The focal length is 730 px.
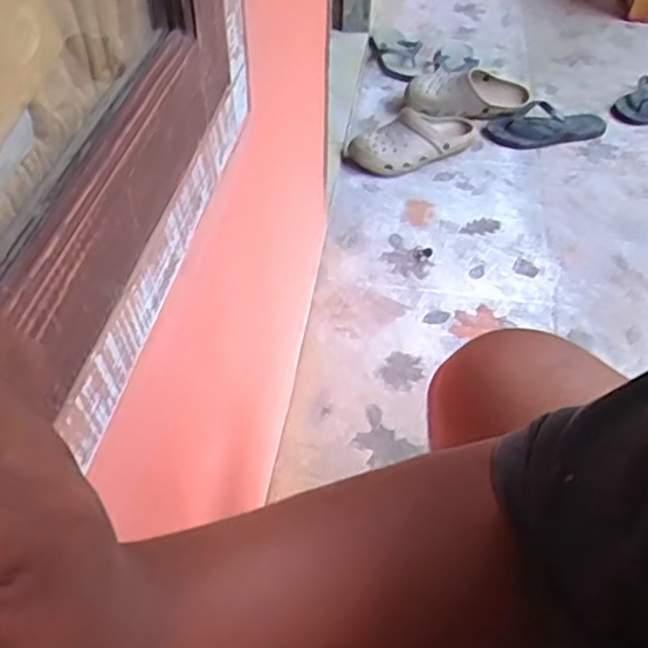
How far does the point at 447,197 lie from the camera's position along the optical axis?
4.652 ft

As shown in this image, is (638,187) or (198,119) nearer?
(198,119)

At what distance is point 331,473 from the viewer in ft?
3.296

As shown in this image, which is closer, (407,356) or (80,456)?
(80,456)

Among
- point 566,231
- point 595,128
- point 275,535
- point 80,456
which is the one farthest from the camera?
point 595,128

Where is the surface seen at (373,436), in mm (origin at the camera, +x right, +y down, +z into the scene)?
(71, 162, 1049)

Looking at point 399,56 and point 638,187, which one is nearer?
point 638,187

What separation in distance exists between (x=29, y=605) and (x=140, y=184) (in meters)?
0.259

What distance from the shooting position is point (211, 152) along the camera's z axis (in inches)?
20.12

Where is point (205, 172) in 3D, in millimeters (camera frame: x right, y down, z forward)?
(-83, -106, 502)

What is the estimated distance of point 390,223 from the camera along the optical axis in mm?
1371

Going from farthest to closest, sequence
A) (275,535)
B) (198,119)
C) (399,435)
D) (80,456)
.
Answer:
1. (399,435)
2. (198,119)
3. (80,456)
4. (275,535)

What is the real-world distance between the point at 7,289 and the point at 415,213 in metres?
1.165

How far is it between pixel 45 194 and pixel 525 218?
1.155 m

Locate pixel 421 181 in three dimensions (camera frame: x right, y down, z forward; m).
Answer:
(0.194, -0.283, 1.454)

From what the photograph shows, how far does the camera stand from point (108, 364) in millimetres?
376

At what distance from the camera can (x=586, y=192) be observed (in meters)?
1.392

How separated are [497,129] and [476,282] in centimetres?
44.4

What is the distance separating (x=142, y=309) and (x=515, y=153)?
1.218 metres

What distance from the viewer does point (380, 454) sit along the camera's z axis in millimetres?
1020

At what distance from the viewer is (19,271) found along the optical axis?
0.967 ft

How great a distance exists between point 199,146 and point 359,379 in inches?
27.31

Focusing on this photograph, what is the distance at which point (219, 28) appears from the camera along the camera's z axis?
1.636ft
